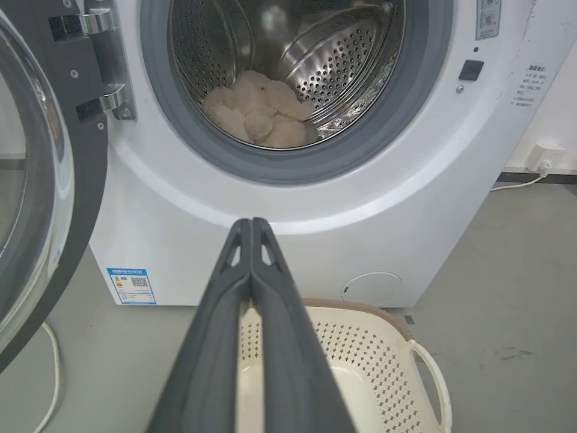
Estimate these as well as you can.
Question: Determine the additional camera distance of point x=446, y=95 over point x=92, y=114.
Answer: 0.089 m

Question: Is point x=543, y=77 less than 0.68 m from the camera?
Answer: yep

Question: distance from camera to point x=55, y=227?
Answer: 0.198 m

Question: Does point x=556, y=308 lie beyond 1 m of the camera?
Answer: nope

